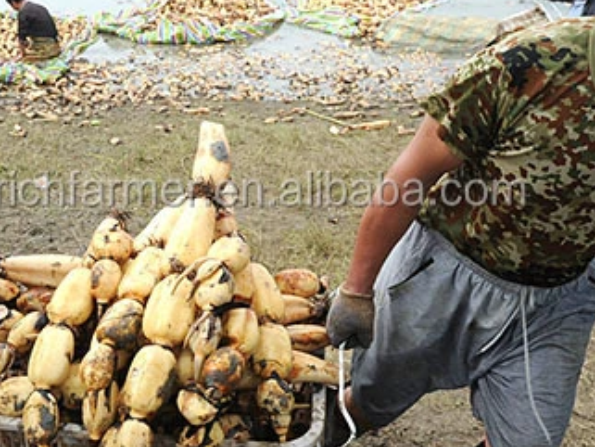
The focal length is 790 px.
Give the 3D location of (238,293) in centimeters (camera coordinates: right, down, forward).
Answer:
(-18, 20, 232)

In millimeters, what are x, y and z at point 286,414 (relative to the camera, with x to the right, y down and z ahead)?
(-34, 496, 2100)

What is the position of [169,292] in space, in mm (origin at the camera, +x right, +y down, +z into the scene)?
(-356, 189, 2175)

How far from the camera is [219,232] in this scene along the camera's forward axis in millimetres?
2693

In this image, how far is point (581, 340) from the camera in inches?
98.4

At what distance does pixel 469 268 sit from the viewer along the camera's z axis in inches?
97.6

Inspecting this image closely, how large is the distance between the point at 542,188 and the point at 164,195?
3.78 m

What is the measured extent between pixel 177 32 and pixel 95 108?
283cm

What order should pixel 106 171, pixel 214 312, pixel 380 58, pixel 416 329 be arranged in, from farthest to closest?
1. pixel 380 58
2. pixel 106 171
3. pixel 416 329
4. pixel 214 312

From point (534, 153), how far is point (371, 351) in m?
0.88

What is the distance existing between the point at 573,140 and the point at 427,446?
180 cm

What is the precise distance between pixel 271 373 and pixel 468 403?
1829mm

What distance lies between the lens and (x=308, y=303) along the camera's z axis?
9.09ft

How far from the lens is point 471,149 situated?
2.21 meters

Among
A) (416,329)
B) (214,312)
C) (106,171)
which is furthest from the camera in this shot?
(106,171)

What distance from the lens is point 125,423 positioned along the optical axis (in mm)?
1969

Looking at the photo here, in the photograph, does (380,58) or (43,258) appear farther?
(380,58)

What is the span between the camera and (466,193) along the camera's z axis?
2.41 meters

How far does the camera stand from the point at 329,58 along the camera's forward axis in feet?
32.2

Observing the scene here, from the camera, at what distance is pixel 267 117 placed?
762cm

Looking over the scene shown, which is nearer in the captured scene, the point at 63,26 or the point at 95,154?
the point at 95,154

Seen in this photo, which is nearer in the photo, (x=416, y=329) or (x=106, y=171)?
(x=416, y=329)

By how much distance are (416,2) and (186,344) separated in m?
10.5
